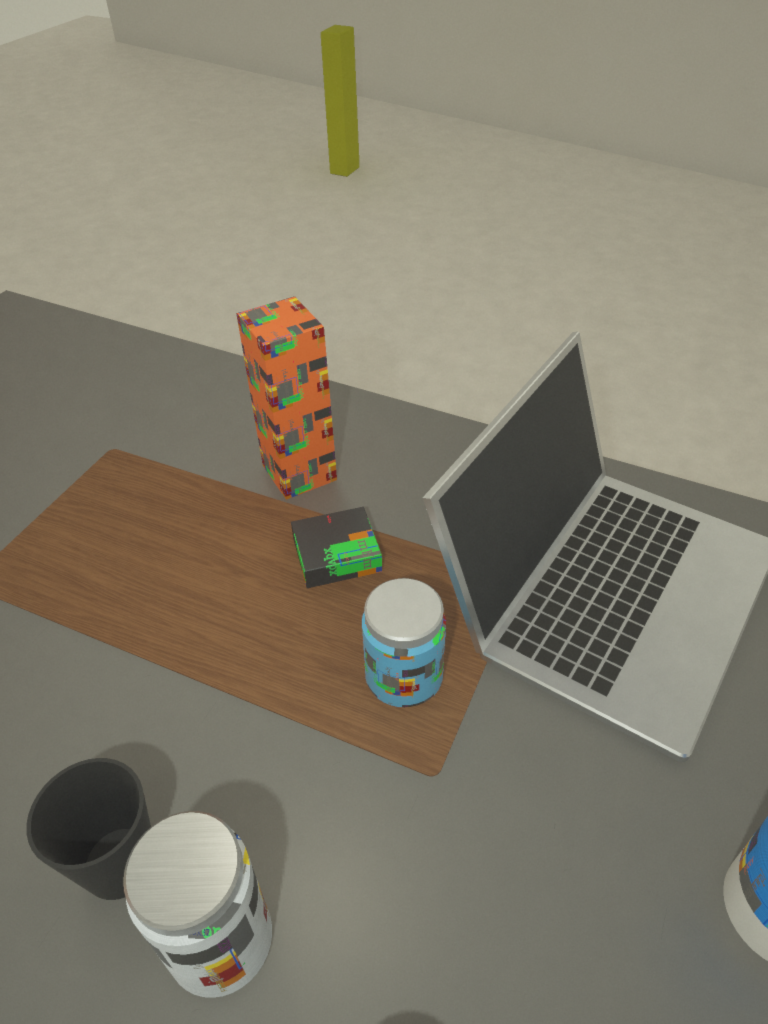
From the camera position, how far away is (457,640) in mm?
769

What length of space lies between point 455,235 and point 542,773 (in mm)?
2696

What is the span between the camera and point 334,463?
920 mm

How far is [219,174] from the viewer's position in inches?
137.91

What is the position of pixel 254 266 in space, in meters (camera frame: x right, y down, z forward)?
(-0.480, -0.911, 2.882)

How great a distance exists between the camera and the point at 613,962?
56.6 centimetres

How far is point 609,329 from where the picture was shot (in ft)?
8.294

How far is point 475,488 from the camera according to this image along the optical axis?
69.8 cm

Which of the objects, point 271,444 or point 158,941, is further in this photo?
point 271,444

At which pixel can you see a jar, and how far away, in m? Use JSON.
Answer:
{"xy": [198, 903], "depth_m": 0.466}

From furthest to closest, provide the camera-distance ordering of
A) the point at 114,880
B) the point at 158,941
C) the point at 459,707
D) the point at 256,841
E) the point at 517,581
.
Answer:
the point at 517,581 → the point at 459,707 → the point at 256,841 → the point at 114,880 → the point at 158,941

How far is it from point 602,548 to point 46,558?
1.995 ft

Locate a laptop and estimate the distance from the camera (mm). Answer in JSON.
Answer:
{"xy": [591, 568], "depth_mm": 816}

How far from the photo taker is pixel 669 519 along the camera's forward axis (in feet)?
2.829

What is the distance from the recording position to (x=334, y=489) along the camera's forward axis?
93.0 cm

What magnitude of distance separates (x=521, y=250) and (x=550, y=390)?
7.660 feet

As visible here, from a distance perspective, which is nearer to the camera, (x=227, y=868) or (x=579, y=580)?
(x=227, y=868)

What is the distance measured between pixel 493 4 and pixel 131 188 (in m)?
1.834

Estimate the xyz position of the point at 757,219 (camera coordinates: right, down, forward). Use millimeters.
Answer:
(1476, -1156, 3071)
